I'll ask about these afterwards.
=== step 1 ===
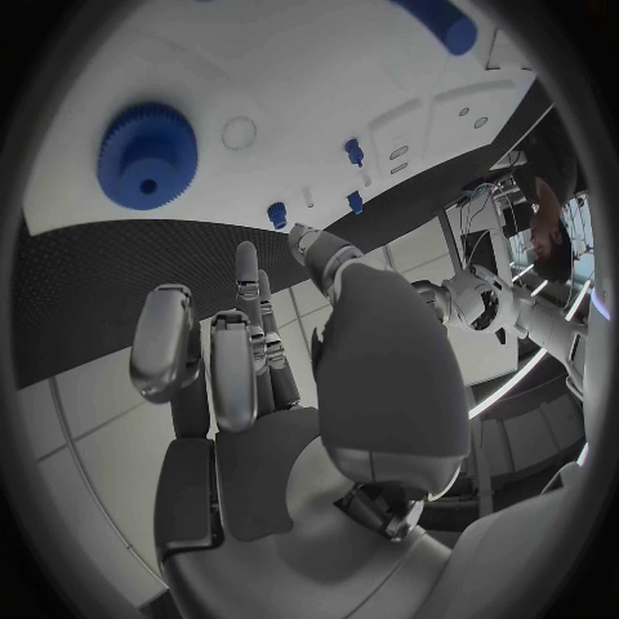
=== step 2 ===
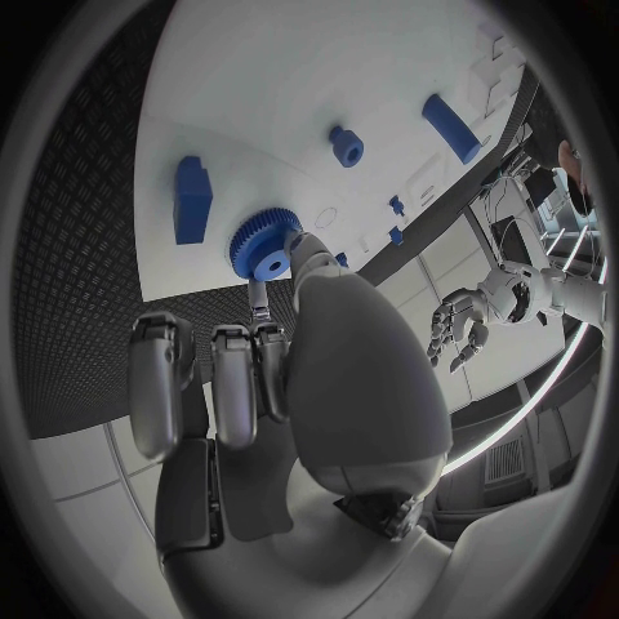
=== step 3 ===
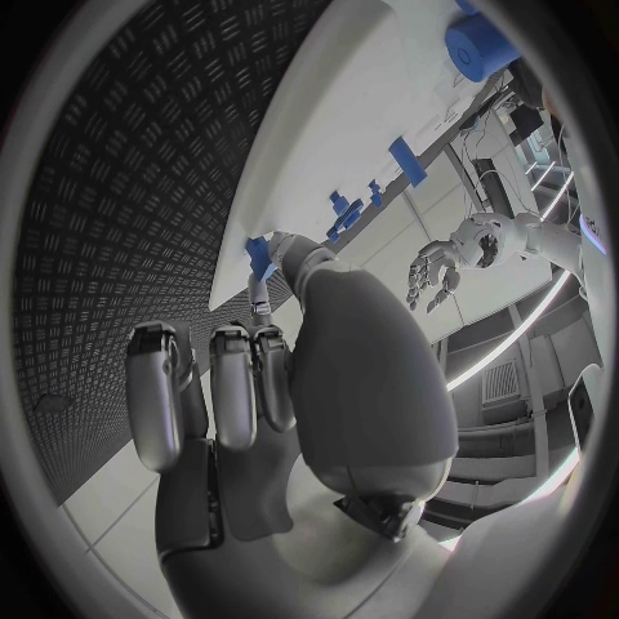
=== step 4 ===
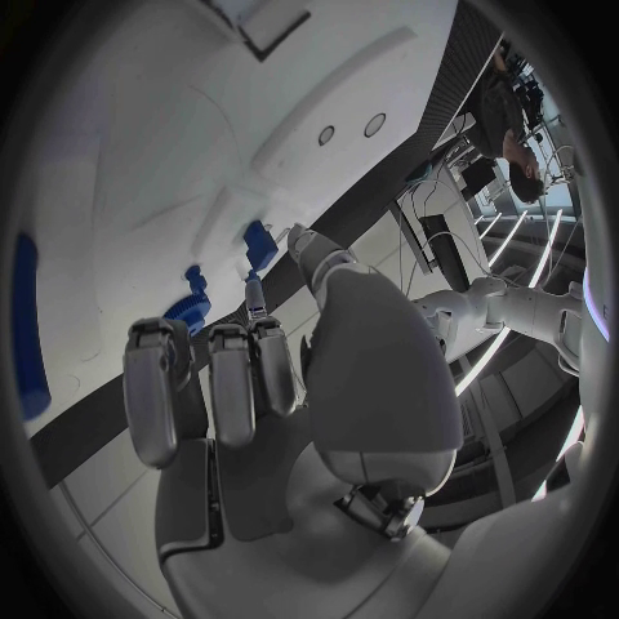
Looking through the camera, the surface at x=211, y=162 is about sixty-three millimetres away.
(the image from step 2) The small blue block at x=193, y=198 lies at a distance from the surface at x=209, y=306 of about one hundred fifty-seven millimetres.
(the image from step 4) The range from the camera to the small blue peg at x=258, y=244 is one hundred twenty-eight millimetres.
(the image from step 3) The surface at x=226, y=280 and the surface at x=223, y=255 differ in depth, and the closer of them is the surface at x=223, y=255.
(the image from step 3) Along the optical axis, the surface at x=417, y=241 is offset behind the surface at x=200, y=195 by one thousand two hundred forty millimetres.
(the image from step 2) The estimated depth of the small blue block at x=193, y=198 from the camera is fifty-three millimetres.
